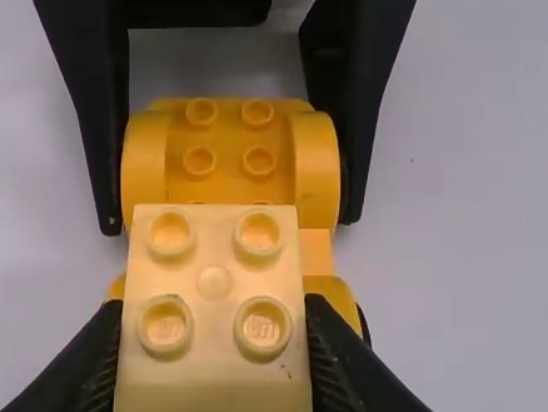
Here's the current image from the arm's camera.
fingertip distance (the studded pale yellow block at pixel x=213, y=367) (centimetres) = 1.3
